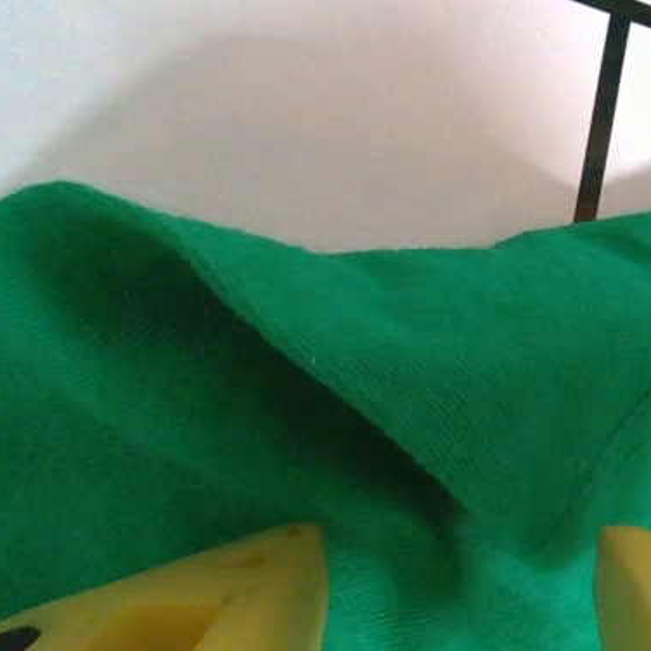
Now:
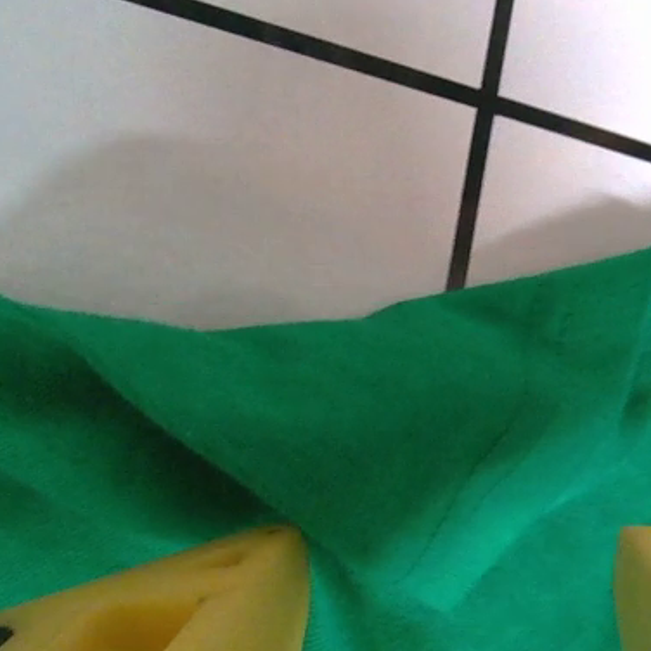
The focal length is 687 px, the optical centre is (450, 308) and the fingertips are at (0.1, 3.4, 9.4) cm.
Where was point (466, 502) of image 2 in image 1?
[610, 463]
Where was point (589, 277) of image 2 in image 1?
out of view
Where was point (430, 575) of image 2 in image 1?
[563, 546]
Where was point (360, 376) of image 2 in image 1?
[502, 305]
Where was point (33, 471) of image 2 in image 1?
[119, 407]
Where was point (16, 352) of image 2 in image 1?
[106, 258]
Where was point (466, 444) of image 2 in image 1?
[617, 392]
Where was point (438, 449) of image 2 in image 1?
[588, 395]
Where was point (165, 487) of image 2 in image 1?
[267, 430]
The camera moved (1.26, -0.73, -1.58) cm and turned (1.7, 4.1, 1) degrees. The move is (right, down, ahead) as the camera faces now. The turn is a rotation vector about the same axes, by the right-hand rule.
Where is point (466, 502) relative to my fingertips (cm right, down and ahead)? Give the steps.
Match in image 1: (610, 463)
Lens distortion: small
Corrected for the turn = (610, 463) rotated by (-1.7, -4.1, -1) degrees = (563, 480)
Disparity in x = 563 - 466 = 97 px
Pixels from centre = 563 - 450 = 113 px
Depth = (focal length * move right - pixels from centre * move ahead) / disparity = (687 * 1.26 - 113 * (-1.58)) / 97 = (865.62 - (-178.54)) / 97 = 1044.16 / 97 = 10.8 cm
Right of the camera = (x - centre x) * depth / focal length = (466 - 450) * 10.8 / 687 = 0.3 cm
Down from the camera = (y - centre y) * depth / focal length = (502 - 308) * 10.8 / 687 = 3.0 cm
From the fingertips = (right, down, depth) - fingertips = (0.3, 3.0, 10.8) - (0.1, 3.4, 9.4) = (0.2, -0.4, 1.4) cm
Between the fingers? maybe
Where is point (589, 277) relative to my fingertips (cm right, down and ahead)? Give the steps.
Match in image 1: out of view, so can't triangulate
Depth: about 12.6 cm
Right of the camera = (x - centre x) * depth / focal length = (589 - 450) * 12.6 / 687 = 2.5 cm
Down from the camera = (y - centre y) * depth / focal length = (277 - 308) * 12.6 / 687 = -0.6 cm
From the fingertips = (right, down, depth) - fingertips = (2.5, -0.6, 12.6) - (0.1, 3.4, 9.4) = (2.4, -4.0, 3.2) cm
Between the fingers? no
